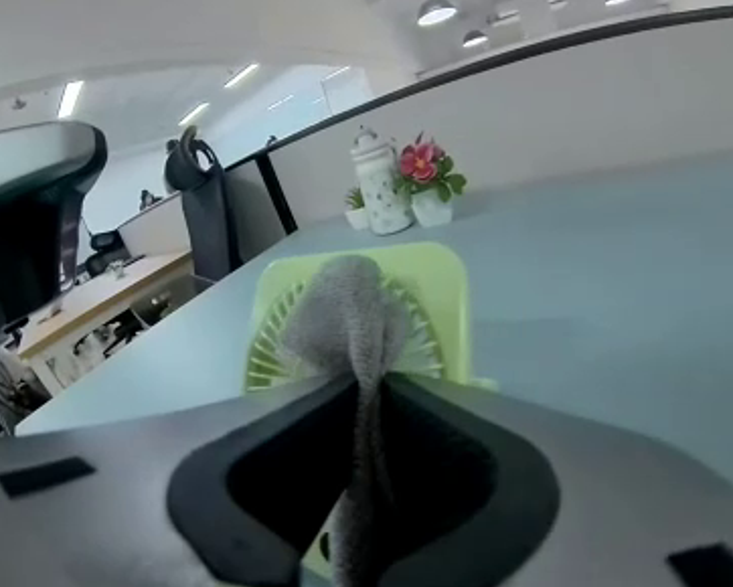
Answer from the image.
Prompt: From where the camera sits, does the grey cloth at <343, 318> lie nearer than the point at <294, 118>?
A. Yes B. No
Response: A

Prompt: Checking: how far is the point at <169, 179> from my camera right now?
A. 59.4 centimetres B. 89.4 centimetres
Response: B

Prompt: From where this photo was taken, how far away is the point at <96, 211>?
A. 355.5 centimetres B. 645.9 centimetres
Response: A

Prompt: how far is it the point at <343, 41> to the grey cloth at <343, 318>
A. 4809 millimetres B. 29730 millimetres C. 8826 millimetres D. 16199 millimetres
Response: A

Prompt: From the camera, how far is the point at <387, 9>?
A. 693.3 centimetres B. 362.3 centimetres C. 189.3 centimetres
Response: B

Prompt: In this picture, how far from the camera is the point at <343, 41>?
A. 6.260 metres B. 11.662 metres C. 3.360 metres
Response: C

